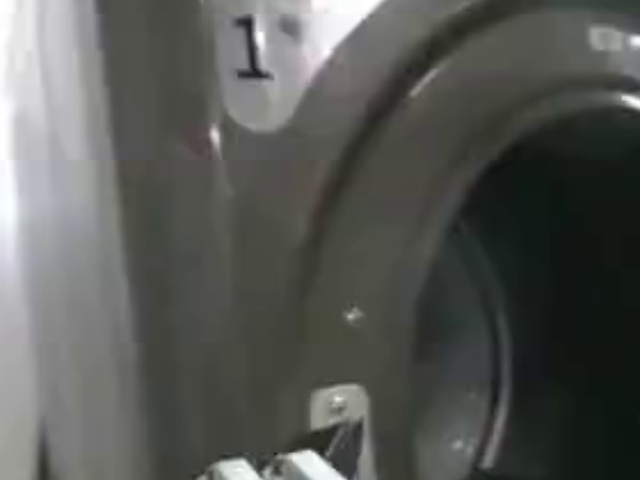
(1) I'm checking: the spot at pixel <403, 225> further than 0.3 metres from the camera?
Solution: Yes
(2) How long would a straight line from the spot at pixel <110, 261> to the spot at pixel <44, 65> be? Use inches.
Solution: 9 inches
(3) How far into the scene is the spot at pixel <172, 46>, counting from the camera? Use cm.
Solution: 41 centimetres
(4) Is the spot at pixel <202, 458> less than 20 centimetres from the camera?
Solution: No
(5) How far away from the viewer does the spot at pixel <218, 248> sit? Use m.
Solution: 0.39 metres
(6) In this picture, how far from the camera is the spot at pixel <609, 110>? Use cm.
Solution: 49 centimetres
